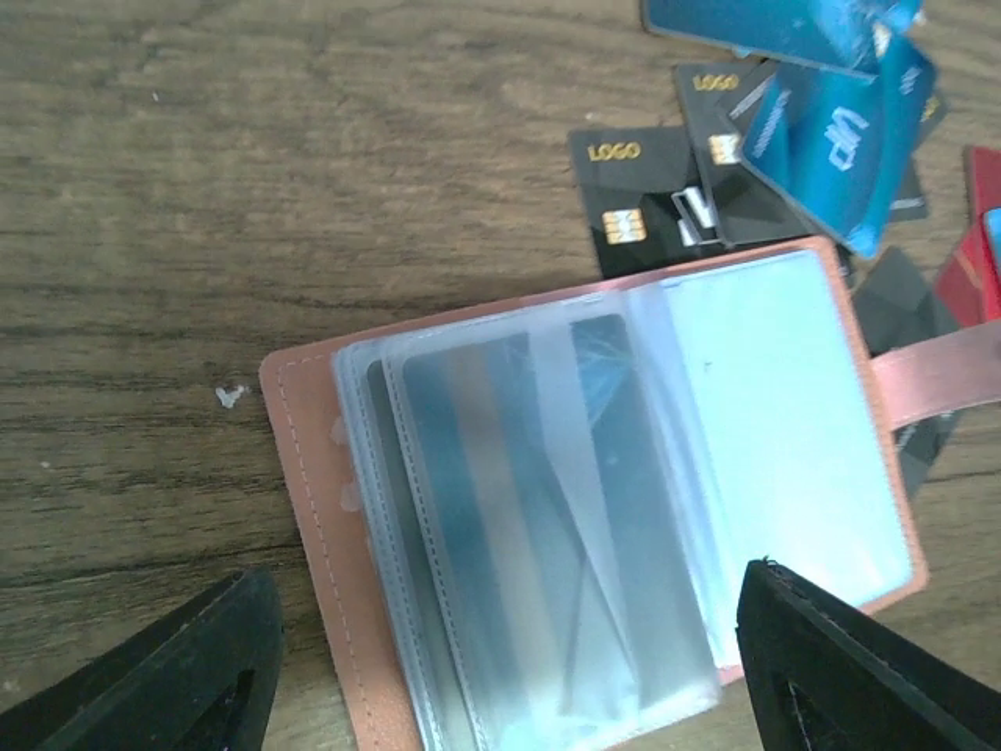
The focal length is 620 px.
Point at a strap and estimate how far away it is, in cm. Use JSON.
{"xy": [943, 374], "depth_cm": 17.1}
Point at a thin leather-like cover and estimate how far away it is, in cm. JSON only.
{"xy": [297, 384], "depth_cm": 12.8}
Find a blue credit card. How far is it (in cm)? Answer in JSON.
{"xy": [832, 136], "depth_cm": 18.5}
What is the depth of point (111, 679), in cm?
6.0
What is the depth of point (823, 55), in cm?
18.9
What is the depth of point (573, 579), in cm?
12.8
